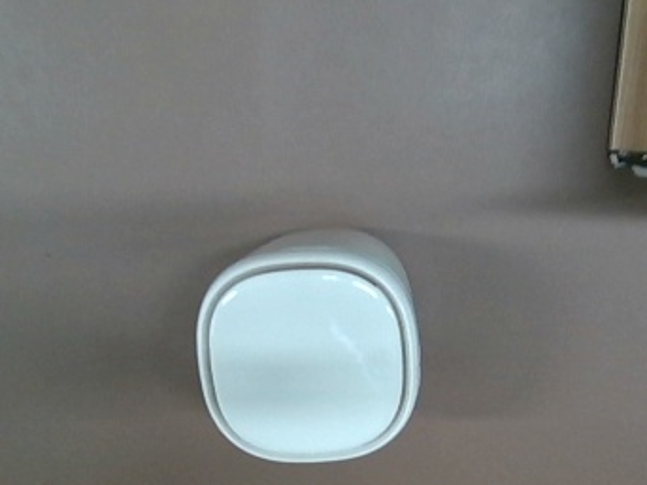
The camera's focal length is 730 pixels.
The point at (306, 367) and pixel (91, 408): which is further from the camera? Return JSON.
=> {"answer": "pixel (91, 408)"}
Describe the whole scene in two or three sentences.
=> A glossy white object with a rounded-square top sits on a plain grey-brown surface, seen from above. Part of a light brown object with a dark, speckled end shows at the upper right edge of the photo.
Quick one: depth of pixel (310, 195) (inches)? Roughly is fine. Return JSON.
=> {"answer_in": 22}
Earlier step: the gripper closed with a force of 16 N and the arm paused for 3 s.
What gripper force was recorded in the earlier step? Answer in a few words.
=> 16 N
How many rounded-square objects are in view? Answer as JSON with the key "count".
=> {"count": 1}
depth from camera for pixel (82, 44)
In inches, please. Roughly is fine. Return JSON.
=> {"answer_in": 22}
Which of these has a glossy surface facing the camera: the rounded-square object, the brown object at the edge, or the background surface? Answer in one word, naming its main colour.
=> White
